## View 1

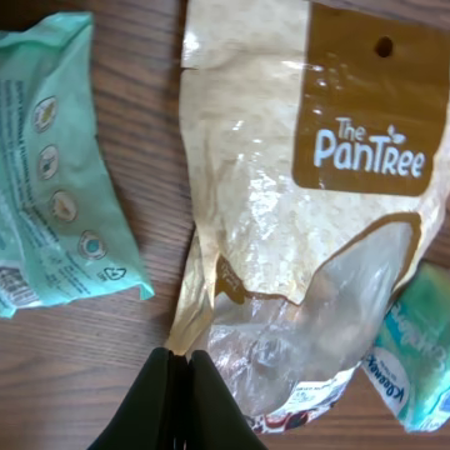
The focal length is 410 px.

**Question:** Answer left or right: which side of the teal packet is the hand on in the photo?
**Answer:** left

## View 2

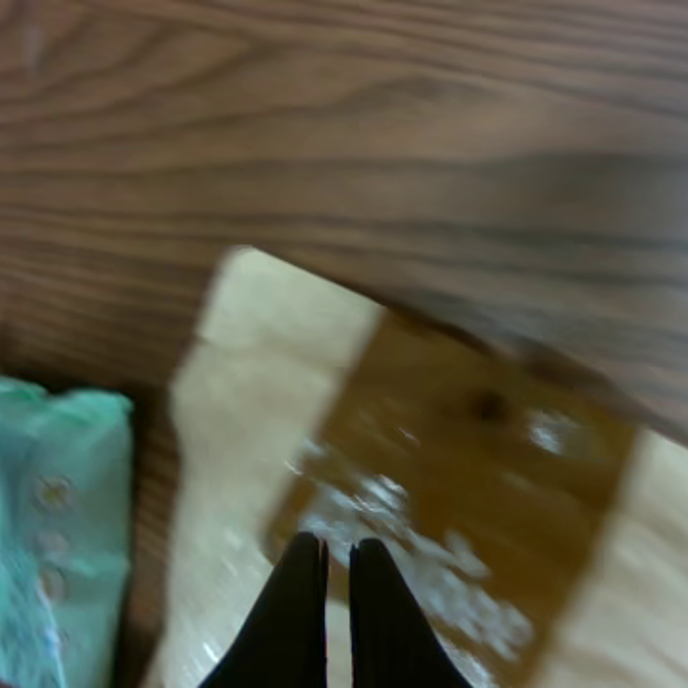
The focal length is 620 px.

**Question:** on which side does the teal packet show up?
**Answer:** left

